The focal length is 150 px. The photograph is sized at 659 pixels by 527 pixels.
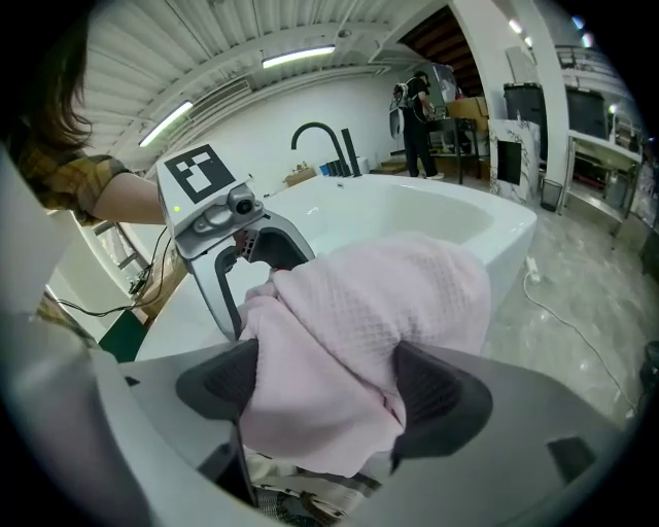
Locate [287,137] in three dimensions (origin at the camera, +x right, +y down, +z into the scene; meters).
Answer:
(-0.844, -2.874, 2.784)

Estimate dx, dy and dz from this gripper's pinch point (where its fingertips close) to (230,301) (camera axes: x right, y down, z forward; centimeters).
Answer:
(-8.0, -2.3, 2.0)

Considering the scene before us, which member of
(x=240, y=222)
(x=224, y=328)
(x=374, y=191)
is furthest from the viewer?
(x=374, y=191)

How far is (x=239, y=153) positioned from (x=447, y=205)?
161.50 inches

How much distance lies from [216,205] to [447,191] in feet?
1.133

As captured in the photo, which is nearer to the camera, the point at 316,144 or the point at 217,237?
the point at 217,237

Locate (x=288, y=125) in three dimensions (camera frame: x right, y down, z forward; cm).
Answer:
(-81.3, -311.3, 263.5)

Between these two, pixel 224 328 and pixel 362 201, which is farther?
pixel 362 201

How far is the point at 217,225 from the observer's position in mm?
127

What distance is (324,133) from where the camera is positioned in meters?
2.876

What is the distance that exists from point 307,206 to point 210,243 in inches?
46.64

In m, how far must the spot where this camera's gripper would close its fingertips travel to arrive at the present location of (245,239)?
0.134

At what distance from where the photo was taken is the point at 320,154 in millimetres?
3137

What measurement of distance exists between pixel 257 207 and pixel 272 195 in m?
3.505

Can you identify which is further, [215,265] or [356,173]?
[356,173]

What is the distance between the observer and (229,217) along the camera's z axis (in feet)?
0.437

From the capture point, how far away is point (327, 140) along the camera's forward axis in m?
2.981

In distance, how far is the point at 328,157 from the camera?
3209 millimetres

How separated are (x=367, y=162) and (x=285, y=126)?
1981 millimetres

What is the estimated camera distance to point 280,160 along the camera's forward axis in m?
3.027

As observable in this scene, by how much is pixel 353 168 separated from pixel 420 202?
15.92 inches

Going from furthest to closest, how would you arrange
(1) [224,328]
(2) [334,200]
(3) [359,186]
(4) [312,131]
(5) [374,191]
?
1. (4) [312,131]
2. (2) [334,200]
3. (3) [359,186]
4. (5) [374,191]
5. (1) [224,328]

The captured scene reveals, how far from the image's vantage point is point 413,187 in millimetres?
285

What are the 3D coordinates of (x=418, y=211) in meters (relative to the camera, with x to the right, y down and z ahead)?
(0.192, -0.116, 0.284)

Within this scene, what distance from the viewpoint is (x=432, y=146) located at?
1.979 meters

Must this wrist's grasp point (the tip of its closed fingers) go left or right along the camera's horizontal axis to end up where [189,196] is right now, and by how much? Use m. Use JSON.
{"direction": "left", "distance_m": 0.107}
